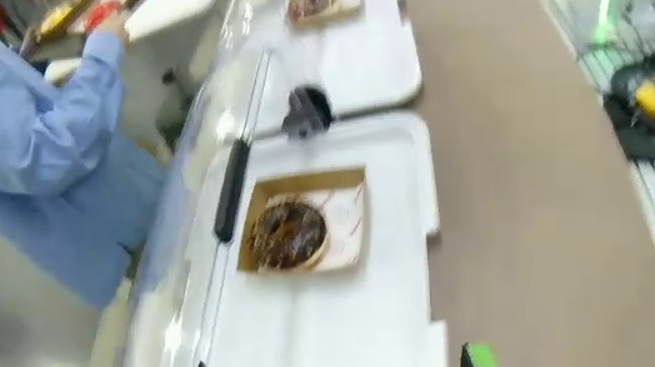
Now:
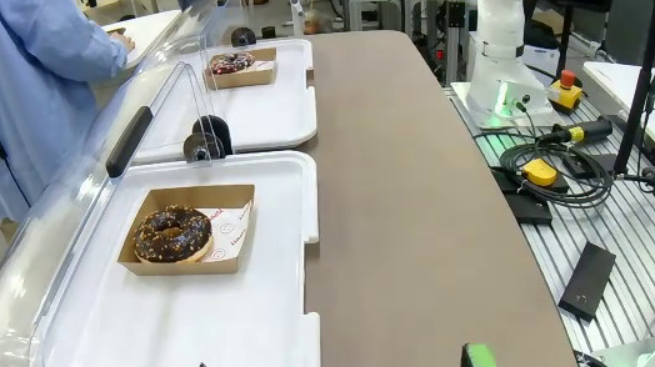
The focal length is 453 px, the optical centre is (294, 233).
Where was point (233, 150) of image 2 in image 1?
[335, 117]
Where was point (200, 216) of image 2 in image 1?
[313, 211]
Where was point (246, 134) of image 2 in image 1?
[347, 94]
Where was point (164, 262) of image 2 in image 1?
[283, 267]
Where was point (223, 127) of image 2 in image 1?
[321, 98]
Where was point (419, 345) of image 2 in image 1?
[542, 345]
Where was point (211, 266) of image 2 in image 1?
[332, 268]
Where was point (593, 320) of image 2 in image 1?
out of view
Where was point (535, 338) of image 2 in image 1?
[652, 334]
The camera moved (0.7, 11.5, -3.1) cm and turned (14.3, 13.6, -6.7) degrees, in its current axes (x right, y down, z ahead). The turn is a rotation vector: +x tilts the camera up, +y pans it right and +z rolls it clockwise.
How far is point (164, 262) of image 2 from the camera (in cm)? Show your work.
In image 1: (283, 267)
Lens distortion: small
Corrected for the turn = (283, 267) rotated by (-14.3, -13.6, 6.7) degrees = (157, 381)
Disparity in y = 381 - 262 = 119 px
Pixels from centre = 381 - 233 = 148 px
Depth = (focal length · move down - pixels from centre · move ahead) / disparity = (453 · 11.5 - 148 · (-3.1)) / 119 = (5209.5 - (-458.8)) / 119 = 5668.3 / 119 = 47.6 cm
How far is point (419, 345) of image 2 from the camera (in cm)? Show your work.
In image 1: (542, 345)
Lens distortion: too large to triangulate
Estimated depth ≈ 40.5 cm
